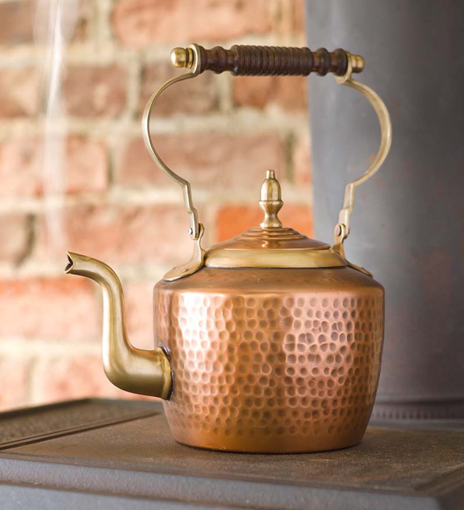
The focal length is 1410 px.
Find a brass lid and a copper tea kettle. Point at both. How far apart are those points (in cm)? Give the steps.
Brass lid: at (271, 241), depth ≈ 104.3 cm
Copper tea kettle: at (256, 307), depth ≈ 99.4 cm
Difference in the image plane ≈ 4.9 cm
Depth difference = 104.3 - 99.4 = 4.9 cm
Distance = √(difference in the image plane² + depth difference²) = √(4.9² + 4.9²) = 6.9 cm
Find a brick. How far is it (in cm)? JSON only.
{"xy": [203, 159], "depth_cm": 149.4}
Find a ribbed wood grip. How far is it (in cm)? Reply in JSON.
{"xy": [274, 61], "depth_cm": 106.7}
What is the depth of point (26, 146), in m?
1.595
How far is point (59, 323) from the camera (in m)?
1.572
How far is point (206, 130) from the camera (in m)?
1.493
